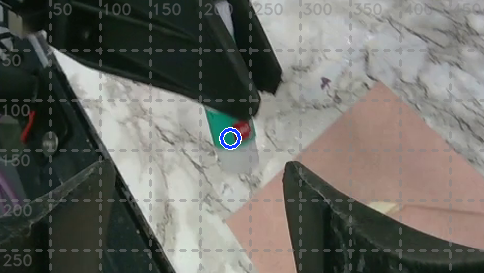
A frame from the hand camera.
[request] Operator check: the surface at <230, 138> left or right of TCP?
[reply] I'd say right.
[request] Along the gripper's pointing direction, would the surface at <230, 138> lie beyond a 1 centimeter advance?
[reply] Yes
